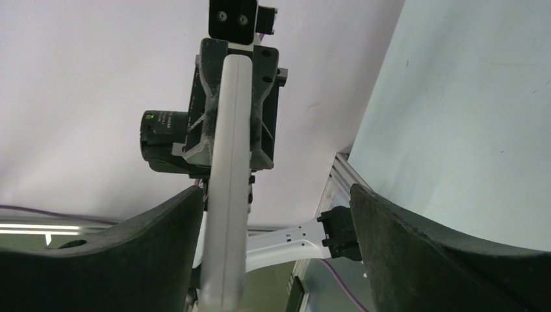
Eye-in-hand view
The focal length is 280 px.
Q1. Using depth, how far is the surface at [110, 285] from the surface at [62, 99]?
A1. The actual distance between the surface at [110, 285] and the surface at [62, 99] is close to 0.714 meters.

Q2. Using depth, how far is the surface at [526, 239] from the surface at [102, 164]?
A2. The actual distance between the surface at [526, 239] and the surface at [102, 164] is close to 0.822 meters.

Q3. Using depth, how far is the surface at [177, 42] from the surface at [196, 169]?
A3. The actual distance between the surface at [177, 42] and the surface at [196, 169] is close to 0.410 meters.

Q4. The surface at [196, 169] or the surface at [62, 99], which one's closer?
A4. Between the surface at [62, 99] and the surface at [196, 169], the one closer to the camera is the surface at [196, 169].

Q5. I'd like the distance from the camera to the surface at [110, 285].
A5. The photo places the surface at [110, 285] at a depth of 0.066 meters.

Q6. What's the depth of the surface at [526, 239] in this frame?
A6. The distance from the camera to the surface at [526, 239] is 0.333 meters.

